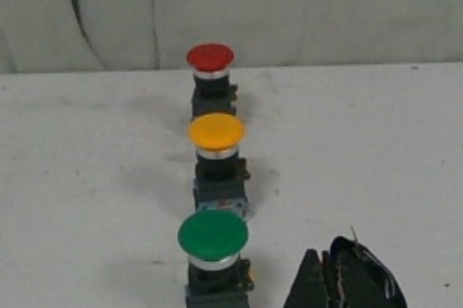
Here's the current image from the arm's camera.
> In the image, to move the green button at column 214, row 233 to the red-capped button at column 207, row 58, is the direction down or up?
up
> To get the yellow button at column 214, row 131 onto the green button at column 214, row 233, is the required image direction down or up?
down
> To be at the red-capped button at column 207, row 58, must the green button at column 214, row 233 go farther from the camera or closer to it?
farther
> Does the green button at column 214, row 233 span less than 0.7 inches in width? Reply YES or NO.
NO
